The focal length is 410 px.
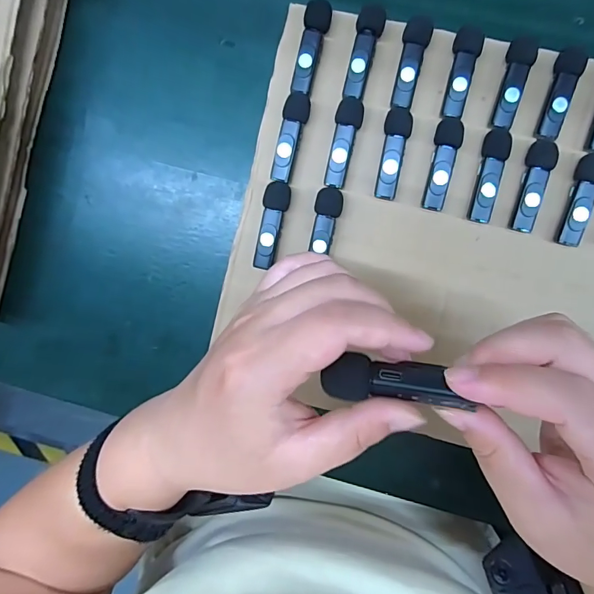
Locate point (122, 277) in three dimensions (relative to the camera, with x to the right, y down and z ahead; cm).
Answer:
(-13.8, -1.7, 34.4)

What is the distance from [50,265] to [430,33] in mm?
346

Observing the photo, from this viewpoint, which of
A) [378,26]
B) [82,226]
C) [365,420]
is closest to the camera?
[365,420]

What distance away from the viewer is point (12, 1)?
0.934 ft

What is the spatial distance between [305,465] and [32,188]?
1.045 ft

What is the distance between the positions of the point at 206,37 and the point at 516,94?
0.771ft

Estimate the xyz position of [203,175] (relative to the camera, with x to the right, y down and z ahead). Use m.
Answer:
(-0.073, -0.097, 0.325)

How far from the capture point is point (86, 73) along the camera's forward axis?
32.8 cm

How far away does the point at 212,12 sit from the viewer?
306 mm

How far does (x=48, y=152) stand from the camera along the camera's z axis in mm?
342

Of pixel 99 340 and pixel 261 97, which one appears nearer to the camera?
pixel 261 97

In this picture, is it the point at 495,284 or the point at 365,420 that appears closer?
the point at 365,420

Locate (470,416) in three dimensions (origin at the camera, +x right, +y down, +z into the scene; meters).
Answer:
(0.073, 0.049, 0.173)

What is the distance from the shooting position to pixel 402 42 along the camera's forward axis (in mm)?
275

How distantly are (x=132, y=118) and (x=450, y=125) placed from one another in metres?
0.246

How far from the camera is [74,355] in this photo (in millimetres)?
357

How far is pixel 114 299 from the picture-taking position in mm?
348

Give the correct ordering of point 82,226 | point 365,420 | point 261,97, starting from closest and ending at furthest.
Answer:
point 365,420 → point 261,97 → point 82,226

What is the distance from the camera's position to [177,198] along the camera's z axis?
13.02 inches

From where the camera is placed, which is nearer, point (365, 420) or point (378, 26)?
point (365, 420)

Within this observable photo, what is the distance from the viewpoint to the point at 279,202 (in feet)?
0.998

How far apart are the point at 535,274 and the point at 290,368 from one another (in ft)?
0.739

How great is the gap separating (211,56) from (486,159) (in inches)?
8.81
